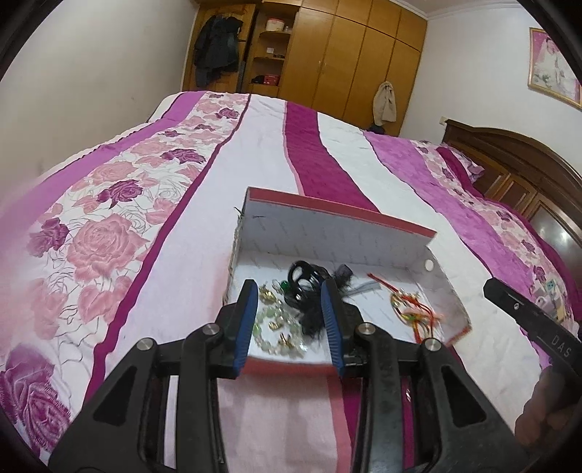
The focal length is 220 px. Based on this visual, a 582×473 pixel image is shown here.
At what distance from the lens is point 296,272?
0.755ft

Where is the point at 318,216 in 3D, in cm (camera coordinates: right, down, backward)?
(3.7, -1.8, -25.7)

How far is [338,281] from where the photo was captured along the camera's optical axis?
0.211 metres

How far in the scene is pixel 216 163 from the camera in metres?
0.480

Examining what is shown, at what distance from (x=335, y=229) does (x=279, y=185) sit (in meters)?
0.223

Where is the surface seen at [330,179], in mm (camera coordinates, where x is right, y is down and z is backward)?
(111, -136, -560)

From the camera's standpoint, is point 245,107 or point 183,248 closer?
point 183,248

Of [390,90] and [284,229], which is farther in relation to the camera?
[390,90]

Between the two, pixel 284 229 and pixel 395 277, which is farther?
pixel 395 277

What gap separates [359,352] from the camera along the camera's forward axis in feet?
0.228

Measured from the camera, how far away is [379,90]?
6.818 feet

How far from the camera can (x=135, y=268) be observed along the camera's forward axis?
205mm

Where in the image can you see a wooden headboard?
[516, 163]

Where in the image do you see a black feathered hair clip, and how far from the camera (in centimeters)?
(309, 291), 20.5 centimeters

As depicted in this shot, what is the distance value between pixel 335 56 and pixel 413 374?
2762 mm

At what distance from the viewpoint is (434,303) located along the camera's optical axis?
0.845 ft

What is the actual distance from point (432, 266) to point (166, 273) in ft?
1.151

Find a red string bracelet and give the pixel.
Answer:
(413,309)

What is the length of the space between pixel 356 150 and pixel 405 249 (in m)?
0.780

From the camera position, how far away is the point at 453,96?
56.42 inches
